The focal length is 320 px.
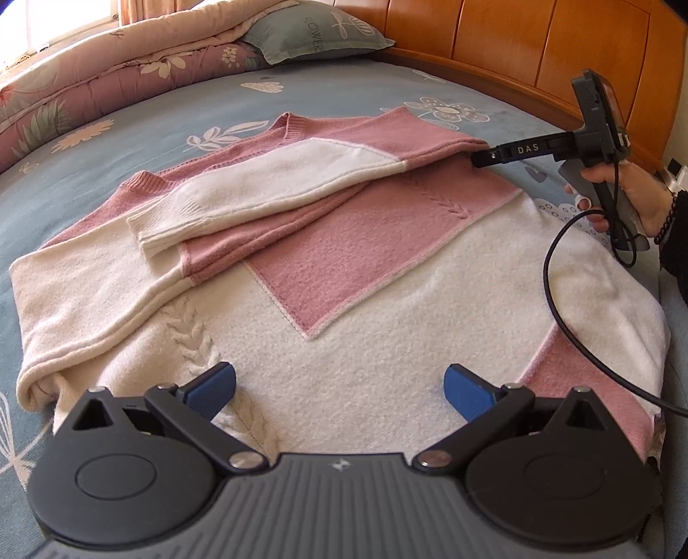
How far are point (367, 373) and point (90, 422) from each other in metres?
0.125

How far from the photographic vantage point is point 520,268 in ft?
0.722

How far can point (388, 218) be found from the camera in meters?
0.241

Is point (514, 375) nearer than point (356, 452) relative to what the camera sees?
No

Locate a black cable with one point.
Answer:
(551, 302)

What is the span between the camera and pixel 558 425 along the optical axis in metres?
0.064

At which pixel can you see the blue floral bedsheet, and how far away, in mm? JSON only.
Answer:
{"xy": [326, 94], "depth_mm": 512}

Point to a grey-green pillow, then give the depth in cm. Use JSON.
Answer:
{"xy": [313, 30], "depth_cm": 65.5}

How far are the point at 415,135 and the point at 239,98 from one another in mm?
352

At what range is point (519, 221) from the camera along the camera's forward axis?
0.265 meters

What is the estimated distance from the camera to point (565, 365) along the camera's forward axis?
16.4 centimetres

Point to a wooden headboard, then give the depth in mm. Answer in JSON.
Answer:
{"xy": [537, 51], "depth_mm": 524}

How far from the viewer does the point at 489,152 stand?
289 millimetres

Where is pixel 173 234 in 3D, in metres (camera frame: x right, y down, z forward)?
(-0.114, -0.038, 0.194)

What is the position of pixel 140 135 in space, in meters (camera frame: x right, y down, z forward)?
(-0.316, -0.245, 0.390)

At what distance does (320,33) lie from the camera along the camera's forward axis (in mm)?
670

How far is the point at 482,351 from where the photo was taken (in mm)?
168

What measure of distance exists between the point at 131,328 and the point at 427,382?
16.5 cm

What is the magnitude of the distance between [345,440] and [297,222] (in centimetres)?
15.0

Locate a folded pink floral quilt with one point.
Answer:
(107, 64)

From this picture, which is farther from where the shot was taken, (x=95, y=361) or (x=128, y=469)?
(x=95, y=361)

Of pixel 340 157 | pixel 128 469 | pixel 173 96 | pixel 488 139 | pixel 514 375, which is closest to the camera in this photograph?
pixel 128 469
